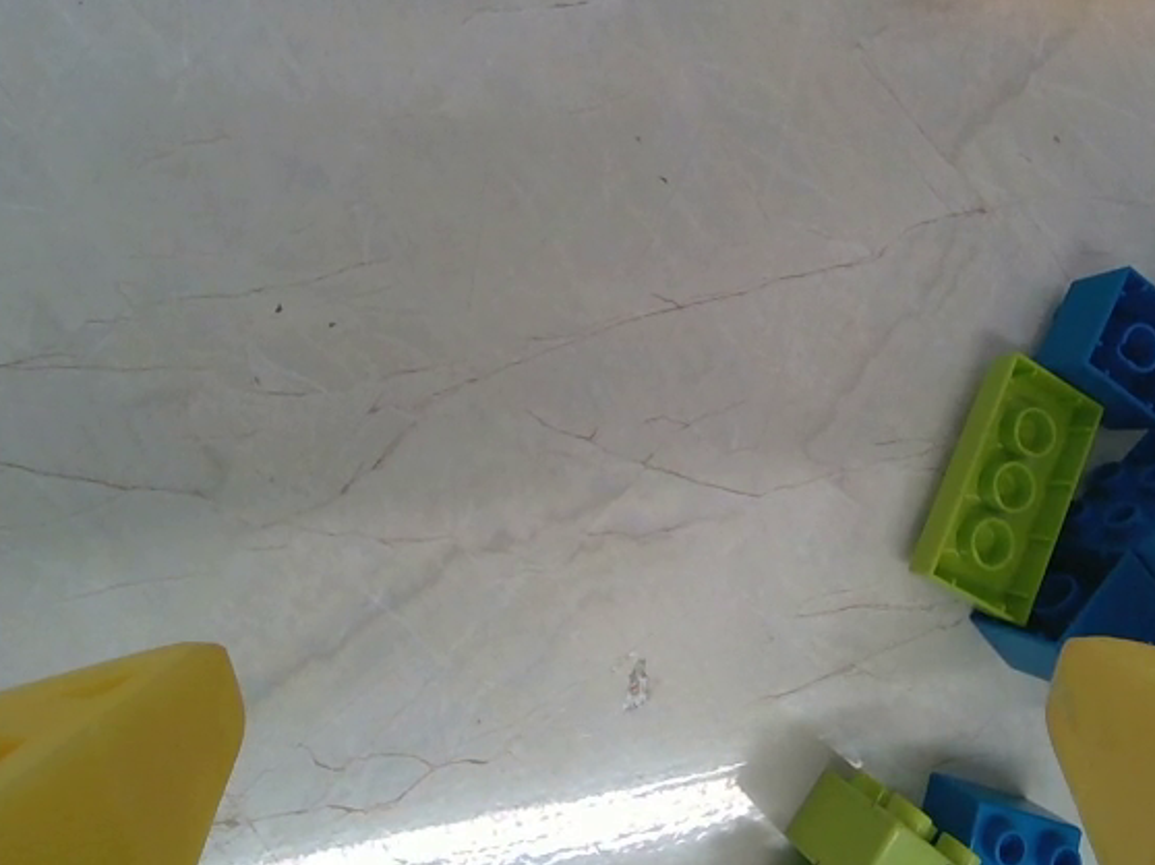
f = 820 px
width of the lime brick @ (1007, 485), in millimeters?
33 mm

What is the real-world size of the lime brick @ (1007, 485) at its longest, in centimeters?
6.3 cm

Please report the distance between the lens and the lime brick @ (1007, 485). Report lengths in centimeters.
21.1 cm

